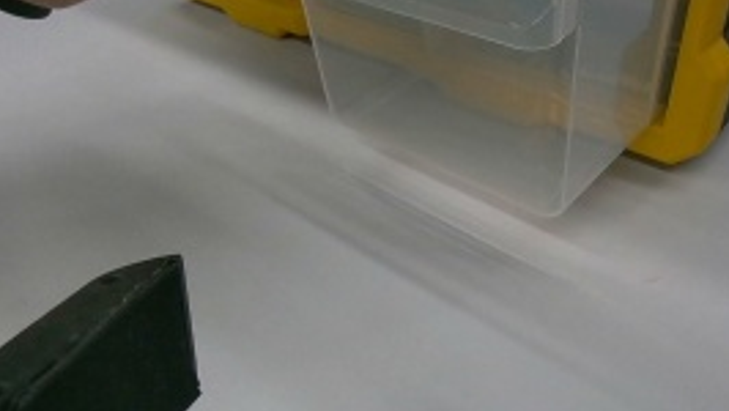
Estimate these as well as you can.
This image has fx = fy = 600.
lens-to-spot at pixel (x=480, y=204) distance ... 23.9 centimeters
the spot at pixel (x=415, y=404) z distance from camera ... 17.5 centimeters
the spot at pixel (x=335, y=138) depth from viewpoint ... 29.4 centimeters
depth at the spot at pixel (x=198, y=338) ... 21.0 centimeters
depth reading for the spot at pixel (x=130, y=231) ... 26.2 centimeters
